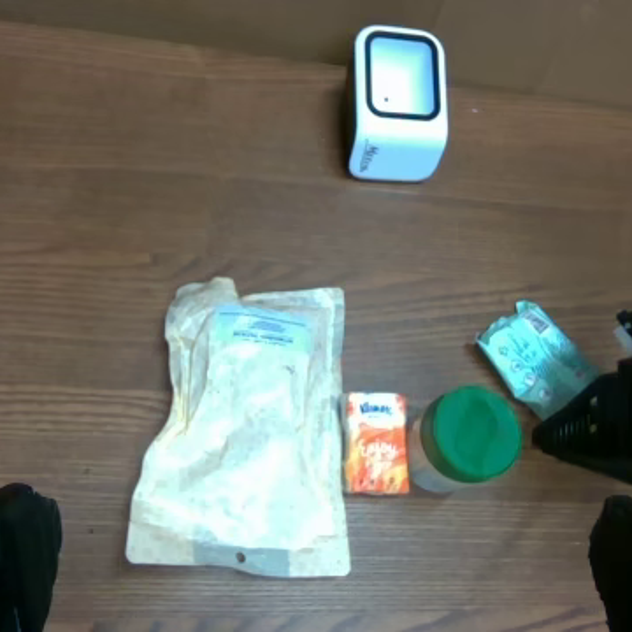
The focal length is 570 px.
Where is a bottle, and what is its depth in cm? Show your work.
Location: (464, 436)
Edges: (410, 455), (516, 420)
Apparent size = √((516 − 410)² + (455 − 420)²) = 112 px
Actual size ≈ 8.0 cm
Depth = focal length × actual size ÷ apparent size = 570 × 8.0 ÷ 112 = 40.7 cm
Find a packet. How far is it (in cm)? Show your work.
Location: (374, 411)
Edges: (374, 393), (377, 493)
Apparent size = √((377 − 374)² + (493 − 393)²) = 100 px
Actual size ≈ 7.5 cm
Depth = focal length × actual size ÷ apparent size = 570 × 7.5 ÷ 100 = 42.8 cm
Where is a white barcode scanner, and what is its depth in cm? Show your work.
Location: (397, 72)
Edges: (348, 104), (446, 104)
Apparent size = 446 − 348 = 98 px
Actual size ≈ 9.3 cm
Depth = focal length × actual size ÷ apparent size = 570 × 9.3 ÷ 98 = 54.1 cm
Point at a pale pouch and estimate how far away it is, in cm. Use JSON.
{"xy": [237, 508], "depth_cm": 40.3}
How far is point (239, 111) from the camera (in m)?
0.572
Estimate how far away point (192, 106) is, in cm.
56.4
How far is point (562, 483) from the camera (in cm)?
48.4
